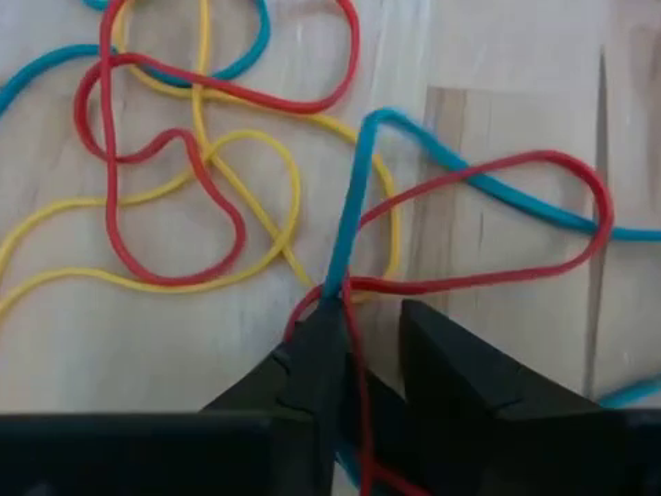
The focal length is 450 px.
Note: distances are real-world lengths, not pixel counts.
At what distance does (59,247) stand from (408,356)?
0.305ft

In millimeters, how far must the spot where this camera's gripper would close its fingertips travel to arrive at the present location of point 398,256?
17

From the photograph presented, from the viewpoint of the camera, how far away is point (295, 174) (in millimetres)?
115

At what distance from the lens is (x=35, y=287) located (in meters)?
0.117

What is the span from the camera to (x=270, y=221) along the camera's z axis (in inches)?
4.47

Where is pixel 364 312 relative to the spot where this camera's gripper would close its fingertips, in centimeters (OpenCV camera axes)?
(-0.4, -0.2, 0.0)

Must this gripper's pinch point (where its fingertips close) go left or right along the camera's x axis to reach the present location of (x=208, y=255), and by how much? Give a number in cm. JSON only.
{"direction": "left", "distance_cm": 4.3}

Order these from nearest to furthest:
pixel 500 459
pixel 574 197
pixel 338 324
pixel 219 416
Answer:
1. pixel 219 416
2. pixel 500 459
3. pixel 338 324
4. pixel 574 197

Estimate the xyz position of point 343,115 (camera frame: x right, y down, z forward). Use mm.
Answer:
(3, -35, 117)

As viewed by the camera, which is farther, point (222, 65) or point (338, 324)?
point (222, 65)

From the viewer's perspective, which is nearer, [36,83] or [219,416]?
[219,416]

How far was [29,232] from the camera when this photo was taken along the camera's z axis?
0.119 metres

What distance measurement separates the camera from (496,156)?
11.3 centimetres

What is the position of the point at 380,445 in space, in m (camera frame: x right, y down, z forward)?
(0.012, 0.046, 0.104)

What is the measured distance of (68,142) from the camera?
0.401 ft

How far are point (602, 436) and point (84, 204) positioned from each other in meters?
0.122

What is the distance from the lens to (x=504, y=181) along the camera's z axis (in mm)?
111

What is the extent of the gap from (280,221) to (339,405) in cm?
4.9

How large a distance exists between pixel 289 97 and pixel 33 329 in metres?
0.089

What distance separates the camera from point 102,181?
120 millimetres

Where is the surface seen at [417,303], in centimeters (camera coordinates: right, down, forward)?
(2.0, 1.3, 10.2)

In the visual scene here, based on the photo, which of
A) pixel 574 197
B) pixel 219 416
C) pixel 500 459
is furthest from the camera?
pixel 574 197

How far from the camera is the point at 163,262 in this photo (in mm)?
115

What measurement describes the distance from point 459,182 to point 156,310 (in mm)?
83

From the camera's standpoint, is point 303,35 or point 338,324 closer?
point 338,324

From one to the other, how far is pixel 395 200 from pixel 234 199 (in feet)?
0.135

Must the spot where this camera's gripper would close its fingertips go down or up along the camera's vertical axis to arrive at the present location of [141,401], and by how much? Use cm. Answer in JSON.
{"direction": "down", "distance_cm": 2.0}
